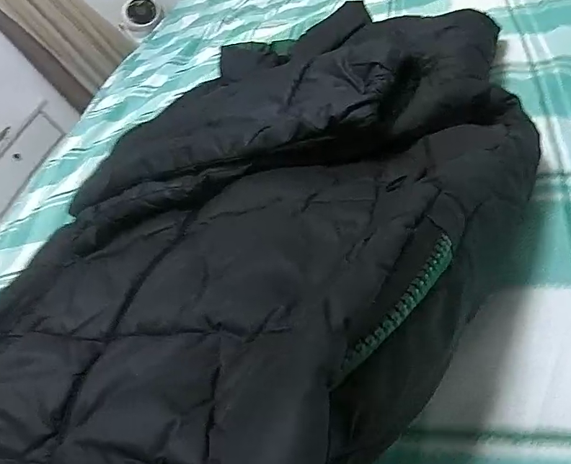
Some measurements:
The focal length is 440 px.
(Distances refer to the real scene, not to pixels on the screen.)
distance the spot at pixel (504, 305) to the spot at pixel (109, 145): 70 cm
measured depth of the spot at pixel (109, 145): 73 cm
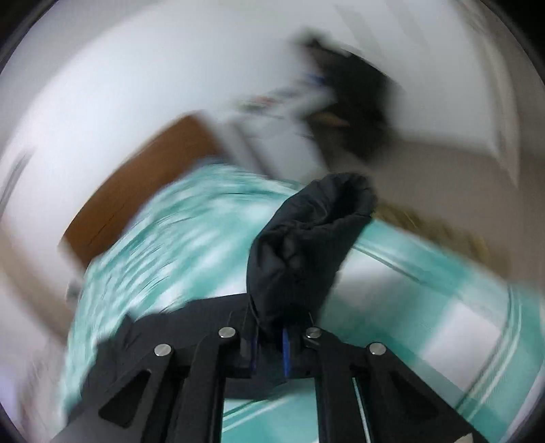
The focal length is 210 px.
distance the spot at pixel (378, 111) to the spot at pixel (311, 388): 187 cm
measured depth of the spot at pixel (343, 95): 117 cm
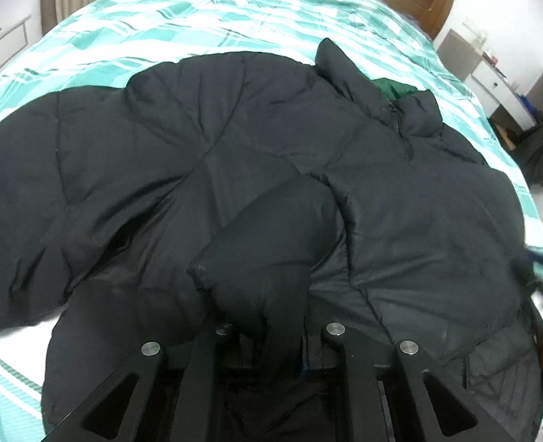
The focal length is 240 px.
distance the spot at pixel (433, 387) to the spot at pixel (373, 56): 66 cm
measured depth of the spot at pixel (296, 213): 12 cm
